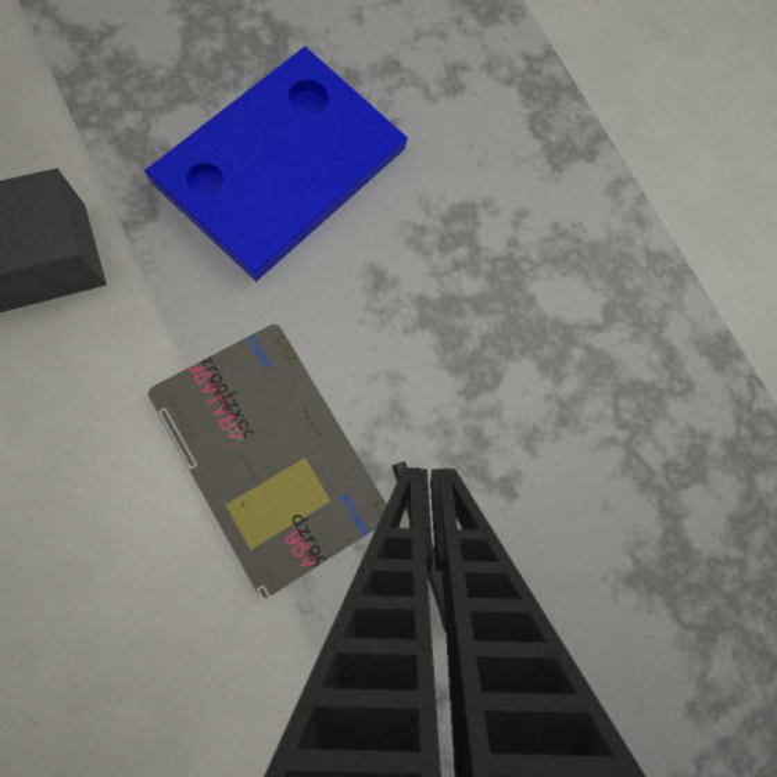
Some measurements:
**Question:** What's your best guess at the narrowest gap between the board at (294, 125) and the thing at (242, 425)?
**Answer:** 1.9 cm

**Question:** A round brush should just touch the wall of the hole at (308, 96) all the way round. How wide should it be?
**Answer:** 1.6 cm

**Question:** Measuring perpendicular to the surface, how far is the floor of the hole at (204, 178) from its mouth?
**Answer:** 0.6 cm

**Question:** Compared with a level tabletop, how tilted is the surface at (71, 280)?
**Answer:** 90 deg

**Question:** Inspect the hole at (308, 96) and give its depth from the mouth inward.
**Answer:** 0.7 cm

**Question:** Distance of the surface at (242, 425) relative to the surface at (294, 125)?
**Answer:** 12.2 cm

